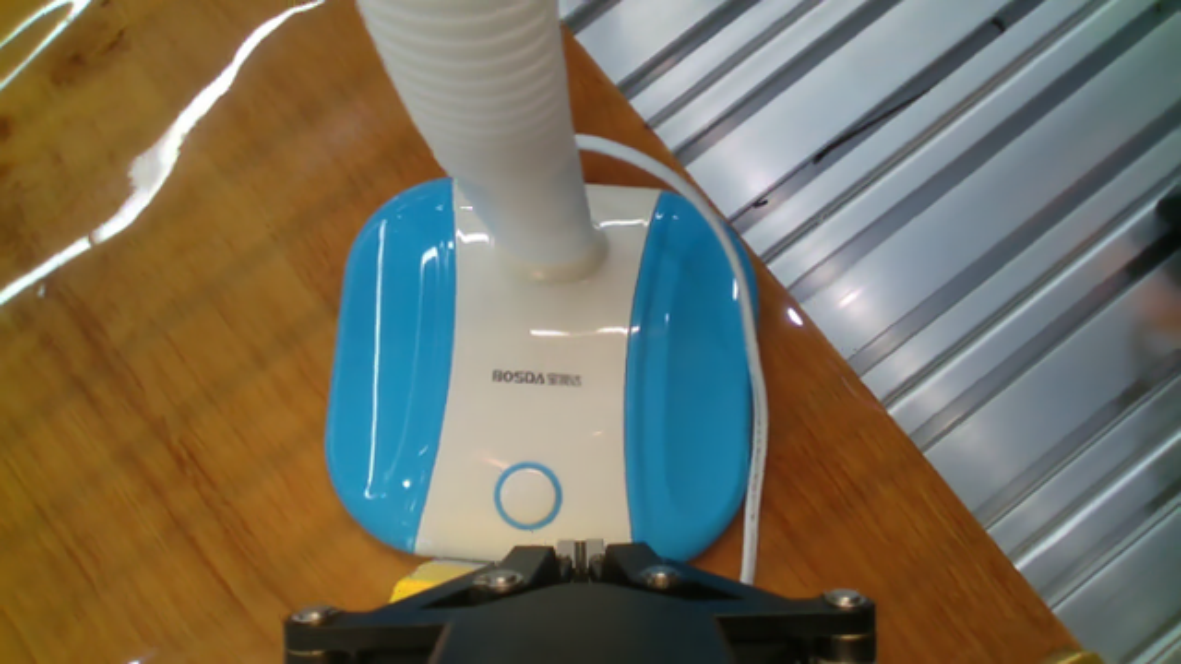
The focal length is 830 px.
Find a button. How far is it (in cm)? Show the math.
Pixel: (526, 487)
Opposite edges: (495, 496), (560, 496)
Apparent size = 560 − 495 = 65 px
Physical size ≈ 2.5 cm
Distance = focal length × physical size / apparent size = 830 × 2.5 / 65 = 31.9 cm
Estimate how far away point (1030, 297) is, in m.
0.360
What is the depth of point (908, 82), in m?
0.374
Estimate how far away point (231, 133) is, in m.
0.379
